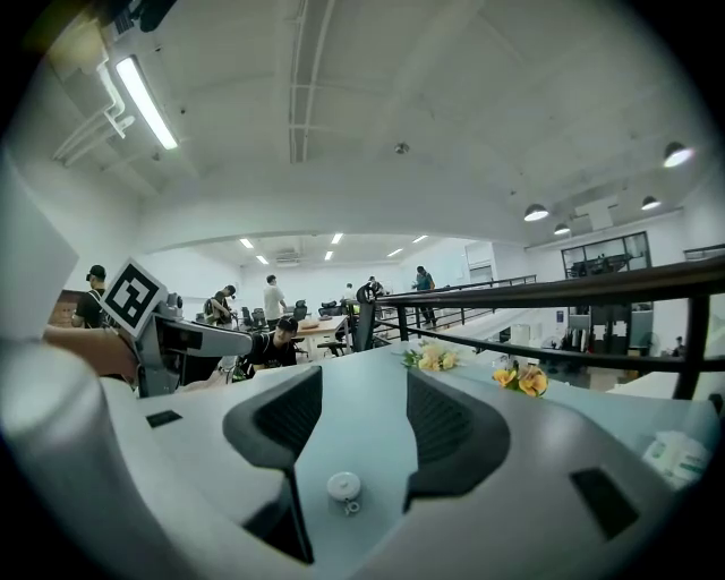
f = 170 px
Q: For my depth test, please say which of the spot at pixel (207, 233) and the spot at pixel (282, 284) is the farther object.
[A] the spot at pixel (207, 233)
[B] the spot at pixel (282, 284)
A: [B] the spot at pixel (282, 284)
Q: Roughly how much farther back than the spot at pixel (502, 349) is the spot at pixel (230, 317)?
[A] 3.6 ft
[B] 6.4 ft
A: [B] 6.4 ft
Q: For the log: distance between the spot at pixel (282, 284) and the spot at pixel (230, 317)?
[A] 39.6 ft
[B] 13.8 ft
[C] 23.3 ft
[D] 8.1 ft
A: [D] 8.1 ft
